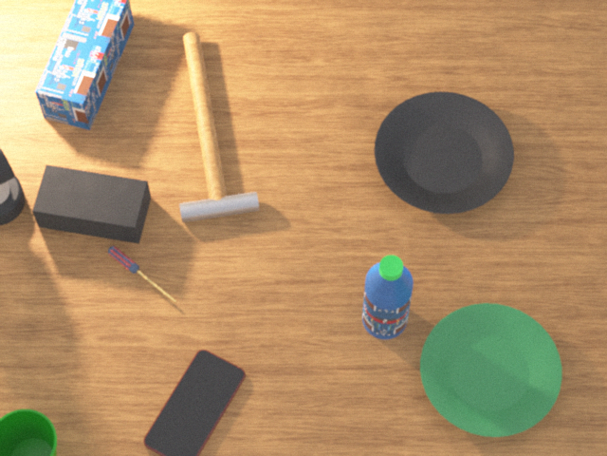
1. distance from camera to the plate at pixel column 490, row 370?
Roughly 6.2 feet.
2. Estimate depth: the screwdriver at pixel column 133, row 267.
The screwdriver at pixel column 133, row 267 sits about 6.4 feet away.
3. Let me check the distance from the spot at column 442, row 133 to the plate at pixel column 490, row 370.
Best guess: 1.2 feet.
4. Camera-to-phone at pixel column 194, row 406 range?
Somewhere near 6.2 feet.
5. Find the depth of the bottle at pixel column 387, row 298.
The camera is 5.9 feet from the bottle at pixel column 387, row 298.
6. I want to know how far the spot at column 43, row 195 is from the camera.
Close to 6.5 feet.
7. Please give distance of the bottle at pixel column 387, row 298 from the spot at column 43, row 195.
About 1.7 feet, straight-line.
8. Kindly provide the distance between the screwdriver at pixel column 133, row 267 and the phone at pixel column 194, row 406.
It comes to 0.7 feet.
